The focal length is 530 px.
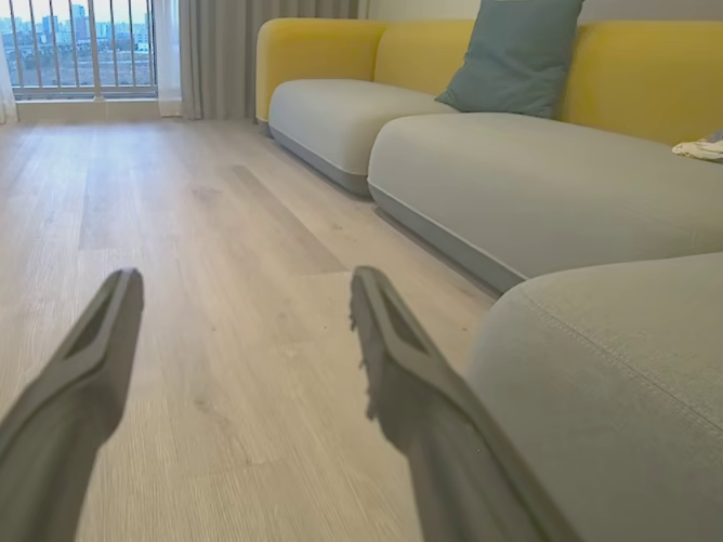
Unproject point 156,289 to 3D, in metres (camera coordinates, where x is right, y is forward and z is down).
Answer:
(-0.507, 1.268, 0.049)

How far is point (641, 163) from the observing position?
1.240 m

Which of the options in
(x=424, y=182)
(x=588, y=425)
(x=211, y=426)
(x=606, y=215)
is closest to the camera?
(x=588, y=425)

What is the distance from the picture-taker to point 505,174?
1300 millimetres

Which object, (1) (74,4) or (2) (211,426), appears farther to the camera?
(1) (74,4)

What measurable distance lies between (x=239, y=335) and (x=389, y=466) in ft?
1.410

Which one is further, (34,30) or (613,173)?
(34,30)

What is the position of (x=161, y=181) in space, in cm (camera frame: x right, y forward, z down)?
(-81.4, 206.3, -36.5)

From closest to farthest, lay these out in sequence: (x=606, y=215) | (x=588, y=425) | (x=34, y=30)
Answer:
1. (x=588, y=425)
2. (x=606, y=215)
3. (x=34, y=30)

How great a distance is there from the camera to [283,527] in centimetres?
72.9

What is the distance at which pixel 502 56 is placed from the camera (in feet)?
6.183

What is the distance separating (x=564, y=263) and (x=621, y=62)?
2.766 feet

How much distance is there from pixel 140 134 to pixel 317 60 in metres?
1.095

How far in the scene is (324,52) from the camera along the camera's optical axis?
279.0 cm

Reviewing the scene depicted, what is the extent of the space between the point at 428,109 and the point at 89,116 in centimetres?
236.4

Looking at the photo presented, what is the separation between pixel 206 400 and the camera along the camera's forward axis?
929 mm

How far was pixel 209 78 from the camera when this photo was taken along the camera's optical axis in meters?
3.350

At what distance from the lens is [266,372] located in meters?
1.027

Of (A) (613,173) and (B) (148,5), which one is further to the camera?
(B) (148,5)

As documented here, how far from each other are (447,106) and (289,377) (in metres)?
1.394

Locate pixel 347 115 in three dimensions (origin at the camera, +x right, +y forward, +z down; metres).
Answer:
(-0.051, 1.983, -0.586)

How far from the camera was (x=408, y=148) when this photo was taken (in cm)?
167.1

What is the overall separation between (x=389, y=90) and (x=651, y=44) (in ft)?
3.394
